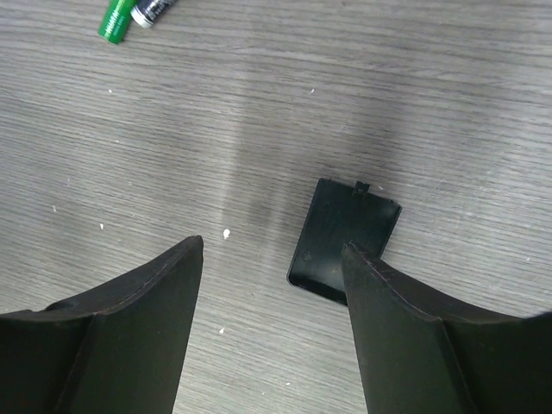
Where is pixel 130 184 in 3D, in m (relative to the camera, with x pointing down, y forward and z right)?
(-0.013, 0.187, -0.081)

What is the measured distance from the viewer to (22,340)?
0.155 feet

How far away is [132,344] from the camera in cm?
7.9

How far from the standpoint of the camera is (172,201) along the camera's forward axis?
7.20 inches

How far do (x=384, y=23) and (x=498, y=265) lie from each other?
11.5cm

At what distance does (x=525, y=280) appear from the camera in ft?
0.483

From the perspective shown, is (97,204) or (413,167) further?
(97,204)

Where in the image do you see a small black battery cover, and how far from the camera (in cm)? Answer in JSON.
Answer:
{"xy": [341, 231], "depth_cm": 16.2}

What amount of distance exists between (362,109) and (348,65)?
0.019 metres

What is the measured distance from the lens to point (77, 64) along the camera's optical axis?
0.576 ft

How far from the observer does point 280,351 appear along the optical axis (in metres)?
0.191

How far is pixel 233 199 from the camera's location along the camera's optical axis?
0.569 ft

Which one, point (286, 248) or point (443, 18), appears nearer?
point (443, 18)

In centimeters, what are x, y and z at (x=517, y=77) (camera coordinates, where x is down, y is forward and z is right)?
(-5.0, 12.9, 9.3)

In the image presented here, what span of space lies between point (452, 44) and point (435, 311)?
0.360 ft

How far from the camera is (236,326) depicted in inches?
7.64
